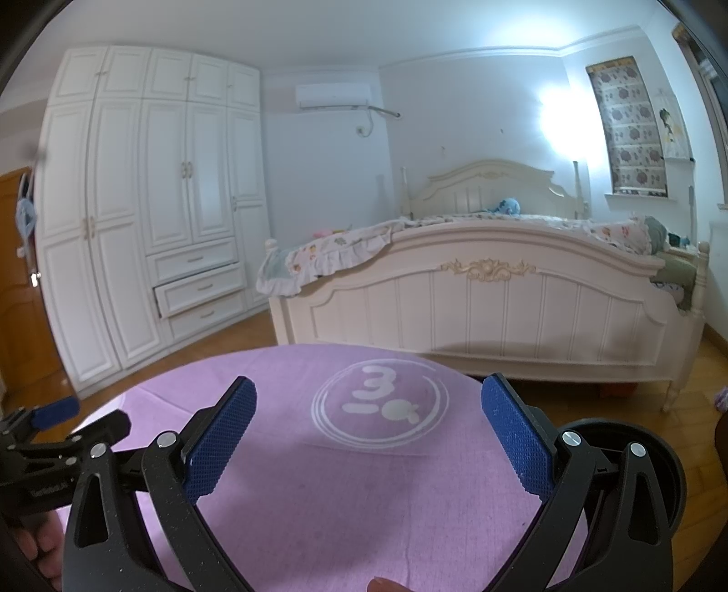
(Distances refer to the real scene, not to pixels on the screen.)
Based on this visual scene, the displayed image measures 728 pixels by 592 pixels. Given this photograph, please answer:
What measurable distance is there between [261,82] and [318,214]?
1709 mm

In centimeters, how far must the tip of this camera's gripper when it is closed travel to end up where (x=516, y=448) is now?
7.4

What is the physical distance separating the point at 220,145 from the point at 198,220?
0.74m

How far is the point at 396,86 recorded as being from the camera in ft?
8.38

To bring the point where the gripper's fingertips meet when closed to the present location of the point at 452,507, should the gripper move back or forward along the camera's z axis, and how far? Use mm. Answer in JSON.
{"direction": "forward", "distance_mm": 27}

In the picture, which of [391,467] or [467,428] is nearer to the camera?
[391,467]

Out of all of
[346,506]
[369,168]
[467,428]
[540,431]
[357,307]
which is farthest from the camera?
[369,168]

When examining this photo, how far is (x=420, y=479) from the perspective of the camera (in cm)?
18.9

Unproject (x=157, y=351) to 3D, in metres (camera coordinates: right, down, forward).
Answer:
(-1.561, 0.362, 1.676)

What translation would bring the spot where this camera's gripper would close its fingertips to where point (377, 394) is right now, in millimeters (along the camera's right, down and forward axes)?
(12, 66, 178)

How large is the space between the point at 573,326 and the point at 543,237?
1.087 feet

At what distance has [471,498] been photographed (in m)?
0.16

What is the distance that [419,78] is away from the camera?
7.880ft

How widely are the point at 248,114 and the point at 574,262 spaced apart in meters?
2.93

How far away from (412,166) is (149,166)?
2568 millimetres

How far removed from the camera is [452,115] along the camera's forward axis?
7.959 feet

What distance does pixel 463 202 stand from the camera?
2658mm

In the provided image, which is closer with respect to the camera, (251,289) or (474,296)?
(474,296)

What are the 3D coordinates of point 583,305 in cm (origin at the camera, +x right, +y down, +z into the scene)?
(72.9, 0.8, 73.7)

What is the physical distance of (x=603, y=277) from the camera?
0.67m

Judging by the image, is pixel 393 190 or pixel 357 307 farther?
pixel 393 190

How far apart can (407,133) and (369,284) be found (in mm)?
2501

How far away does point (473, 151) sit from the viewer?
246.6 centimetres

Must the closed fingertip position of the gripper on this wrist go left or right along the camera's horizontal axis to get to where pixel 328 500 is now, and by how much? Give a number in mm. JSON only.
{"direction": "left", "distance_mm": 30}

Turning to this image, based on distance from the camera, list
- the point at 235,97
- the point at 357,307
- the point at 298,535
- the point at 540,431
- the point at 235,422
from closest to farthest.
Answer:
the point at 540,431
the point at 235,422
the point at 298,535
the point at 357,307
the point at 235,97

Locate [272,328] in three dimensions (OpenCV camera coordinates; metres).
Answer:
(-0.728, 0.194, 2.136)

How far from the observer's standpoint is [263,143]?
2429 millimetres
